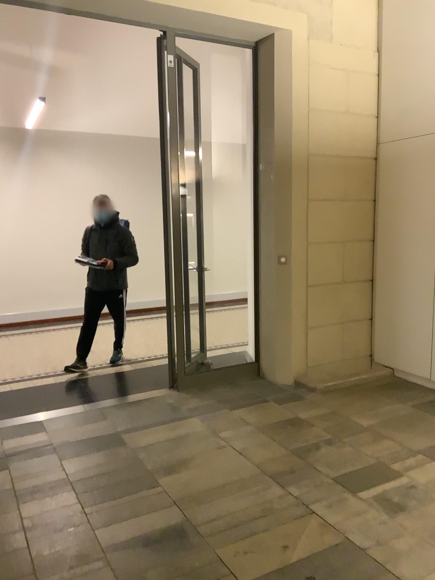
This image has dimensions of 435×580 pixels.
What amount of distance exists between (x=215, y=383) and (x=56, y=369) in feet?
5.41

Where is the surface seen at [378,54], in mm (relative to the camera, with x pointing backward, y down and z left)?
(-4562, -2167, -1529)

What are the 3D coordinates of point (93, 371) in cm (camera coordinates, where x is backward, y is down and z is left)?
(-480, 88, 123)

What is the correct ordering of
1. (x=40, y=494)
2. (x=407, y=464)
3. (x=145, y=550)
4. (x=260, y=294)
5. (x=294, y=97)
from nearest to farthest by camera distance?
1. (x=145, y=550)
2. (x=40, y=494)
3. (x=407, y=464)
4. (x=294, y=97)
5. (x=260, y=294)

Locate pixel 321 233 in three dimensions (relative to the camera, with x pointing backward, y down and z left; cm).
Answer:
(-452, -47, -98)

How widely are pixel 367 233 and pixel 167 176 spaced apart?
2048 millimetres

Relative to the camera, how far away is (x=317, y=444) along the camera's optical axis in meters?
3.29

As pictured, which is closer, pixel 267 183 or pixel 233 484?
pixel 233 484

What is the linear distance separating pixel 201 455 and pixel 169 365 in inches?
52.3

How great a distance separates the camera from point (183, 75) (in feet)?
15.3

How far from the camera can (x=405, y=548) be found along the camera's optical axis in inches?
88.6

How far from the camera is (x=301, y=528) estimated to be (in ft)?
7.88

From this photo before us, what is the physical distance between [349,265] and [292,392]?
1.36m

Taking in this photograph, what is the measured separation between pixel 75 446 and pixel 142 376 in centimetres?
145

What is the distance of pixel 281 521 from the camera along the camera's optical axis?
2.46m

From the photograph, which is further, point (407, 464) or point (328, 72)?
point (328, 72)

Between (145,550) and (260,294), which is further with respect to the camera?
(260,294)

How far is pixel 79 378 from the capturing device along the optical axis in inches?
184

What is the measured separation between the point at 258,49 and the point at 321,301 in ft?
7.76

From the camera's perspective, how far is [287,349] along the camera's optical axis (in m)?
4.43

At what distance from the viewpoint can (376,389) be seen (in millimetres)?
4344

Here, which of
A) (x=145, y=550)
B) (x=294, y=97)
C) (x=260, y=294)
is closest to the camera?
(x=145, y=550)

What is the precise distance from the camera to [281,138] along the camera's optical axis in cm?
425
